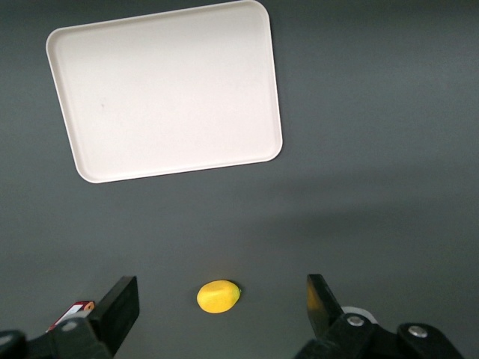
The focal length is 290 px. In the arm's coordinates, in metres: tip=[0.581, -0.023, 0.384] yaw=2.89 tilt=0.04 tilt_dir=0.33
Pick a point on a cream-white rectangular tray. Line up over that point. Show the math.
Cream-white rectangular tray: at (165, 93)
Where the gripper would land: (240, 173)
Error right in the picture ≈ -0.129 m
Error up in the picture ≈ 0.144 m
Picture right, in the arm's axes = (cos(yaw), sin(yaw)) = (cos(2.89), sin(2.89)) = (-0.969, 0.249)
Picture up, in the arm's axes = (-sin(yaw), cos(yaw)) = (-0.249, -0.969)
Move = error right · picture right + error up · picture up = -0.129 · (-0.969, 0.249) + 0.144 · (-0.249, -0.969) = (0.089, -0.172) m
Goal = tip + move = (0.581, -0.023) + (0.089, -0.172) = (0.670, -0.195) m
Length of the move = √(0.089² + (-0.172)²) = 0.194 m
Lined up before the move (within 0.02 m)? 0.194 ≥ 0.02, so no
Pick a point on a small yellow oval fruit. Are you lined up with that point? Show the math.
Small yellow oval fruit: at (217, 297)
Where the gripper would land: (240, 173)
Error right in the picture ≈ -0.046 m
Error up in the picture ≈ -0.233 m
Picture right, in the arm's axes = (cos(yaw), sin(yaw)) = (cos(2.89), sin(2.89)) = (-0.969, 0.249)
Picture up, in the arm's axes = (-sin(yaw), cos(yaw)) = (-0.249, -0.969)
Move = error right · picture right + error up · picture up = -0.046 · (-0.969, 0.249) + (-0.233) · (-0.249, -0.969) = (0.103, 0.214) m
Goal = tip + move = (0.581, -0.023) + (0.103, 0.214) = (0.684, 0.191) m
Length of the move = √(0.103² + 0.214²) = 0.237 m
Lined up (within 0.02 m)? 0.237 ≥ 0.02, so no
